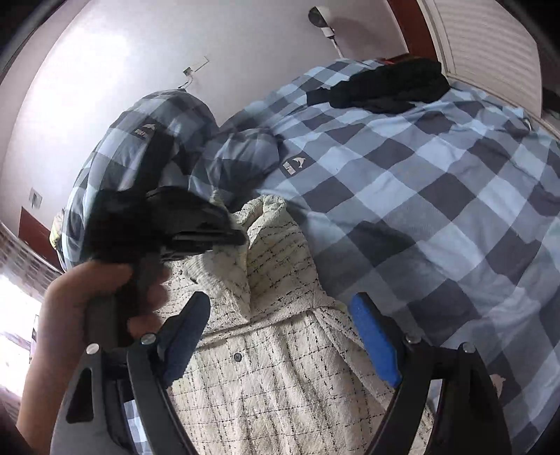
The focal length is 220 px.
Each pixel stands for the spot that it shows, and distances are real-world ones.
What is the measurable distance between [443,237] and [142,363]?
12.66 inches

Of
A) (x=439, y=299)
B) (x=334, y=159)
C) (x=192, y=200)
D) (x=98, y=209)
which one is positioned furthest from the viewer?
(x=334, y=159)

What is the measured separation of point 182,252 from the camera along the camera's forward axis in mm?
175

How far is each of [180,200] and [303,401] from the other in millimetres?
242

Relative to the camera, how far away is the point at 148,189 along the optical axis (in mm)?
112

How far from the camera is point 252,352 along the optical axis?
0.904ft

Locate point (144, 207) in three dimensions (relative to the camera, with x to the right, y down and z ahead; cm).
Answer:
(-7.2, -1.7, 9.7)

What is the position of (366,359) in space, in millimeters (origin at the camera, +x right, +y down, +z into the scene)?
(94, 131, 195)

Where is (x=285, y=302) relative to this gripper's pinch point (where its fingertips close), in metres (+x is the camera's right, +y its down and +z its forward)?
(0.005, 0.042, 0.131)

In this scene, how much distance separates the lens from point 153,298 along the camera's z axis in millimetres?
116

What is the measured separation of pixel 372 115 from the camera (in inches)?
17.01

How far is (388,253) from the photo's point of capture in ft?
0.864

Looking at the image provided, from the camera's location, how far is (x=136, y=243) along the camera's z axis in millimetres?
99

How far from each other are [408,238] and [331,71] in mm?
756

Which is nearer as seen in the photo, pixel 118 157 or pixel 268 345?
pixel 268 345

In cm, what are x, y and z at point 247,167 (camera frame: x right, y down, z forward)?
(-7.6, -16.6, 47.4)

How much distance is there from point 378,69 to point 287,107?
35.8 centimetres

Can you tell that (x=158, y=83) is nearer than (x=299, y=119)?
No

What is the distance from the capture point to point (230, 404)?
0.822 ft

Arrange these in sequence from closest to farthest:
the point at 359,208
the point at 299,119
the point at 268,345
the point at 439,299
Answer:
the point at 439,299
the point at 268,345
the point at 359,208
the point at 299,119

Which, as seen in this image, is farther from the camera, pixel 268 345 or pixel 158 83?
pixel 158 83

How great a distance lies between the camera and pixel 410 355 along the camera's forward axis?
0.205 ft

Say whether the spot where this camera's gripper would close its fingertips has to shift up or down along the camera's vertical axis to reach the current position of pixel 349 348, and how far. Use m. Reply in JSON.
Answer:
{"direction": "down", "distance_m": 0.084}

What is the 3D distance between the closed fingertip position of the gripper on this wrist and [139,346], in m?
0.087

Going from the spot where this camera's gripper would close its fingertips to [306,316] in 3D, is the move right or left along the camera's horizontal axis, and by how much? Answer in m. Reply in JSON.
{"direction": "right", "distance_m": 0.032}

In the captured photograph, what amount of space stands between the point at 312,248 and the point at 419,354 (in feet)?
0.890

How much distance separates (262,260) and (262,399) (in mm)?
202
